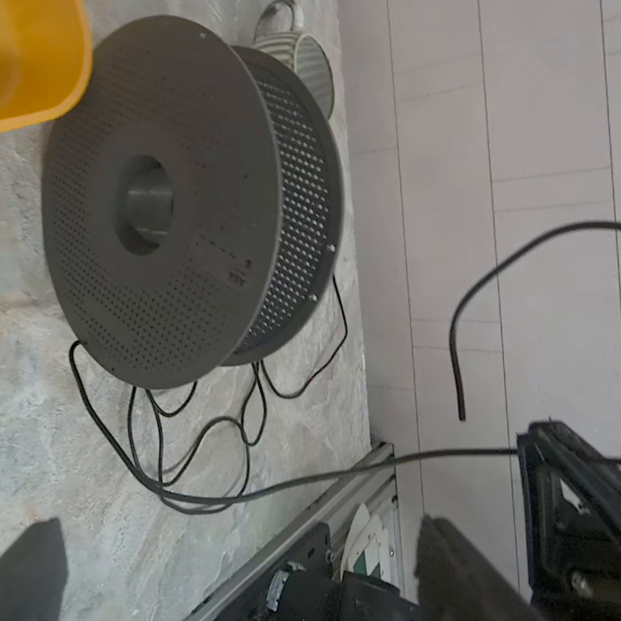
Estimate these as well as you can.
<question>Determine whether the grey spool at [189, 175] must move left or right to become horizontally centred in the image.</question>
<answer>right</answer>
<question>Given a 0.3m finger opening, is the grey spool too wide? Reply YES or NO.</question>
<answer>NO</answer>
